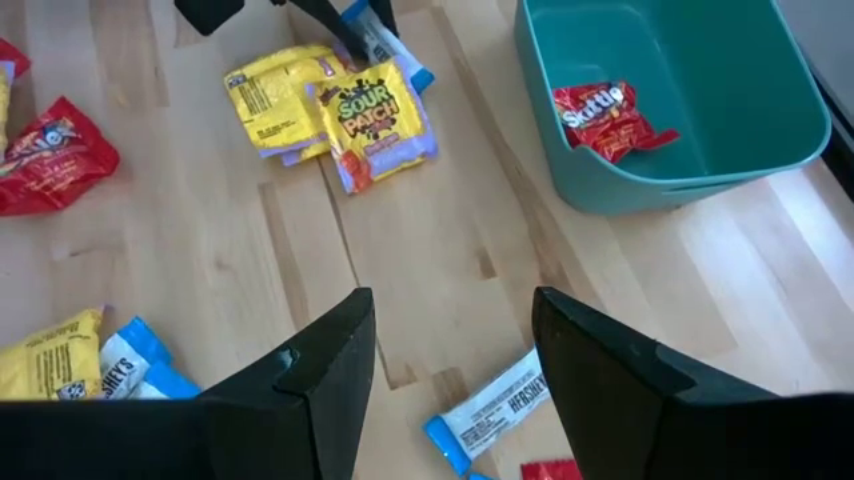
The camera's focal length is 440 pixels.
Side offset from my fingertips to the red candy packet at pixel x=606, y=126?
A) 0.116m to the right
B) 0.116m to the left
A)
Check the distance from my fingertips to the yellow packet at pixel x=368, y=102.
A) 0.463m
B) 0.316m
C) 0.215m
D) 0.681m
C)
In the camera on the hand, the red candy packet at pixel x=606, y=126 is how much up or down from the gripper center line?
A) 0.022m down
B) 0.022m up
B)
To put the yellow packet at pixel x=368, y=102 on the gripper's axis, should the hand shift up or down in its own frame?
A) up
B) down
A)
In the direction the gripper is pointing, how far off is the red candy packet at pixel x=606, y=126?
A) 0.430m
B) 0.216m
B)
